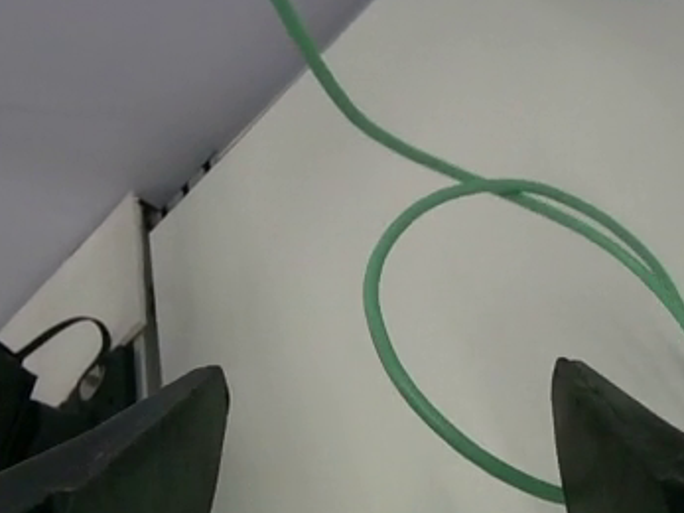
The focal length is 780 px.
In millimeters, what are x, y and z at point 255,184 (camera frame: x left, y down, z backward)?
(62, -52, -578)

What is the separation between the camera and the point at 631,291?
30.2 cm

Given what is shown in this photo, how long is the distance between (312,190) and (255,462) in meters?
0.184

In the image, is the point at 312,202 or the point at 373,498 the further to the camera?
the point at 312,202

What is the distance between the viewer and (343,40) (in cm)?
59.1

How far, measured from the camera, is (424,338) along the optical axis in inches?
14.75

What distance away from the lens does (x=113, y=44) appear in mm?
650

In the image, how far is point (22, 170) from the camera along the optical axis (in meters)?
0.704

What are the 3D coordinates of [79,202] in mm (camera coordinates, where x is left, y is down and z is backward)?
(236, -49, -732)

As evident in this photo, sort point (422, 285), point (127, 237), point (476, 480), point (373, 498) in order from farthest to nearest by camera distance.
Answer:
point (127, 237) → point (422, 285) → point (373, 498) → point (476, 480)

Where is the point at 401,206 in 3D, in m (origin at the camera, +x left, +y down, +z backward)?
(-0.034, -0.028, -0.440)

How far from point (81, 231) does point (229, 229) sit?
243 millimetres

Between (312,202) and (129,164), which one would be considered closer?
(312,202)

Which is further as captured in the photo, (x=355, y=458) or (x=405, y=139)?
(x=405, y=139)

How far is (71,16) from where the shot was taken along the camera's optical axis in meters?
0.632

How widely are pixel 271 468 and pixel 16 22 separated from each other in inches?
16.59

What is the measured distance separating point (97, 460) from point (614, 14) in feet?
1.214

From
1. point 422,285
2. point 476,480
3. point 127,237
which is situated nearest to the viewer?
point 476,480

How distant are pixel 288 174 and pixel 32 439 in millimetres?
232

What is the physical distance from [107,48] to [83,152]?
100mm

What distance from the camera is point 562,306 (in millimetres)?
324

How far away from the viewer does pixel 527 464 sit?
29.9cm

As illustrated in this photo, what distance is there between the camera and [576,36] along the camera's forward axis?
15.85 inches
